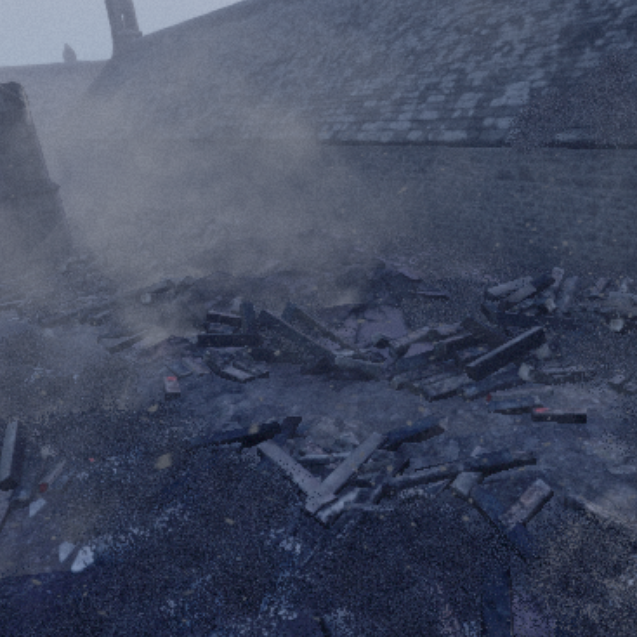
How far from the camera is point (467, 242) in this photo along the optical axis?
45.2ft

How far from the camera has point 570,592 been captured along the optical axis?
15.8ft

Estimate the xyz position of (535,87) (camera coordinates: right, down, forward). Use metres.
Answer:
(4.88, -5.19, 11.82)

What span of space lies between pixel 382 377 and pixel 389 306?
2017 mm

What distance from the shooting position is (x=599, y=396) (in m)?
7.44

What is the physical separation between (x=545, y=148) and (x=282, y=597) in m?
9.97

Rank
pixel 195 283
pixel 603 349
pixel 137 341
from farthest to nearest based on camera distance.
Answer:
pixel 195 283 > pixel 137 341 > pixel 603 349

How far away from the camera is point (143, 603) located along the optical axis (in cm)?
521

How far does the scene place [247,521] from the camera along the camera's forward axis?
19.3 ft

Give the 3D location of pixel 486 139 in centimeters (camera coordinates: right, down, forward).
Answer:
(382, -406, 1206)

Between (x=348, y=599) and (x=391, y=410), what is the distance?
10.7ft

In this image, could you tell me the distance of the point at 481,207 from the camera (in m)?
13.0

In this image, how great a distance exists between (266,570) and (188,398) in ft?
13.8

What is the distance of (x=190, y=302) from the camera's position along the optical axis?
11583 millimetres

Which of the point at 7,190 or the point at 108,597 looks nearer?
the point at 108,597

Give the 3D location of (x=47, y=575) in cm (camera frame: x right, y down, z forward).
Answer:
(-276, 261, 612)

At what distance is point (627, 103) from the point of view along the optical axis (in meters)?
9.72

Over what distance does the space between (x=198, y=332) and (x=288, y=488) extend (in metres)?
5.50

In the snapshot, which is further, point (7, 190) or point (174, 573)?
point (7, 190)

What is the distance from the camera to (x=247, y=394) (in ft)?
29.0

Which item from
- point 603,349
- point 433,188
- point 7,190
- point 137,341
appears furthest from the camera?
point 7,190

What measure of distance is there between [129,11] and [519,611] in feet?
154

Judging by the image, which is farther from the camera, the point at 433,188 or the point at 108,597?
the point at 433,188
